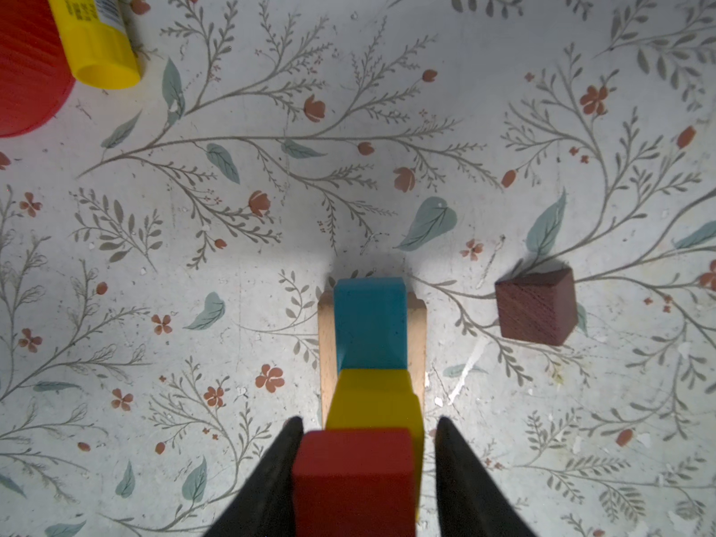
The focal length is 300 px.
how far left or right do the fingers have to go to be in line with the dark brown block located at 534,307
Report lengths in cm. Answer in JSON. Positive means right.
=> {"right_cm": 8.2}
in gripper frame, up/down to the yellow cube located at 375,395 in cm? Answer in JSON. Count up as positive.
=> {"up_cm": 0.2}
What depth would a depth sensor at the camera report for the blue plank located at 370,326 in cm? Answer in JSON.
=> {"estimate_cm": 12.2}
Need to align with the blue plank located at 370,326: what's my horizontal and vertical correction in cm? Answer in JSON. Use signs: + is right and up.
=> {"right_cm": 0.1, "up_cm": 1.1}
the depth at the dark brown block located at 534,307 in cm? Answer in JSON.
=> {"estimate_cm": 14.7}
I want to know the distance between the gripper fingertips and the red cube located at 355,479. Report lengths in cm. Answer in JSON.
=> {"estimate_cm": 2.5}
